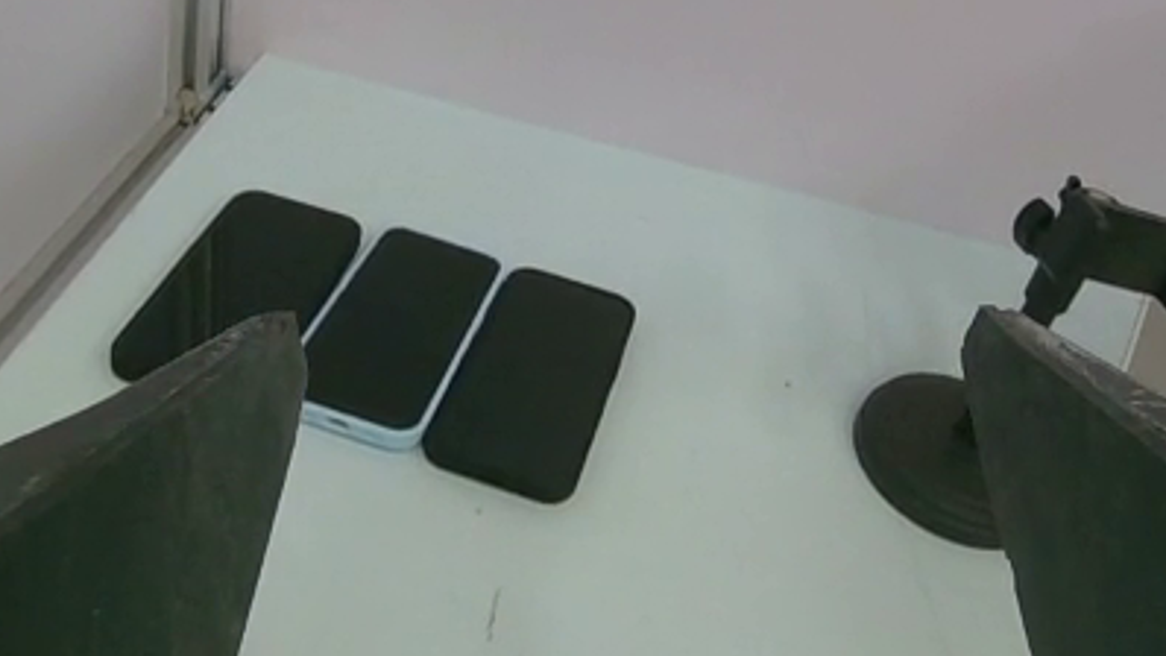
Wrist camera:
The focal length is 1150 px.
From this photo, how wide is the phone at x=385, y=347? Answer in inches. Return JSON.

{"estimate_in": 3}

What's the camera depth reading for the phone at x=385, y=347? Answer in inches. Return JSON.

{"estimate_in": 22}

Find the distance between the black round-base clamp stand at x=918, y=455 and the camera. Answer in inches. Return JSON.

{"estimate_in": 23}

